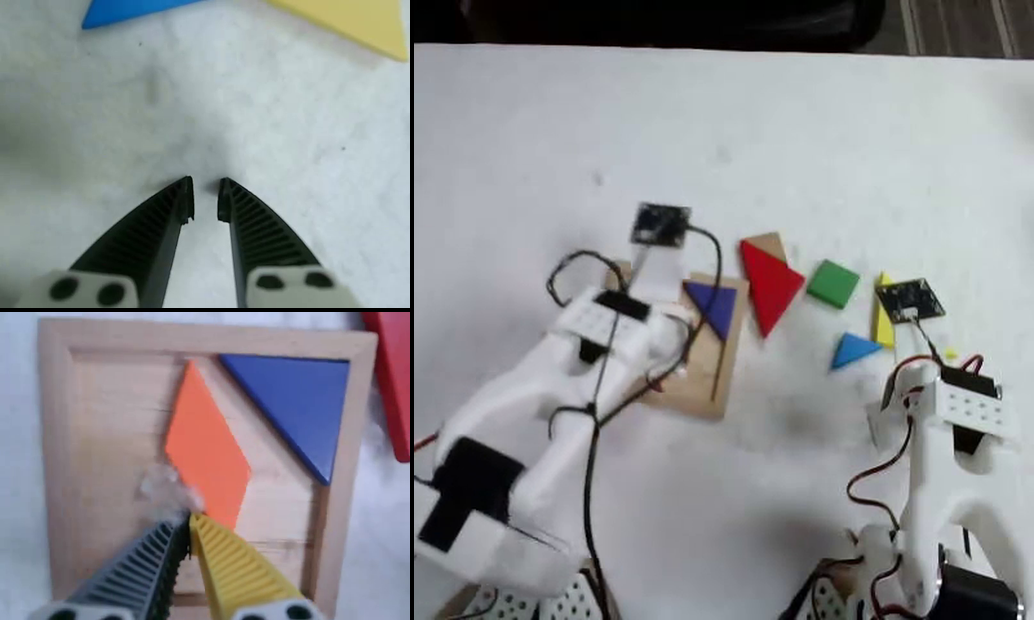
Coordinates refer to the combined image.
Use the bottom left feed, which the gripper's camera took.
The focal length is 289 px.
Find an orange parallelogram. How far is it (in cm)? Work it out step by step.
Location: (206, 462)
Endpoints: (173, 465), (232, 434)
Span in pixels = √((232 - 173)² + (465 - 434)²) = 67 px
Actual span ≈ 2.6 cm
Distance = focal length × actual span / span in pixels = 289 × 2.6 / 67 = 11.2 cm
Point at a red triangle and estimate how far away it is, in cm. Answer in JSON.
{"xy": [391, 376], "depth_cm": 10.8}
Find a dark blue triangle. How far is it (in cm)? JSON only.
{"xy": [292, 402], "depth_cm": 11.0}
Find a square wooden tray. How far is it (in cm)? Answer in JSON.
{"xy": [55, 441], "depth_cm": 11.3}
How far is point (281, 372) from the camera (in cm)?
10.7
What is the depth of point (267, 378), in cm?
10.8
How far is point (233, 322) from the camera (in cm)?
10.9
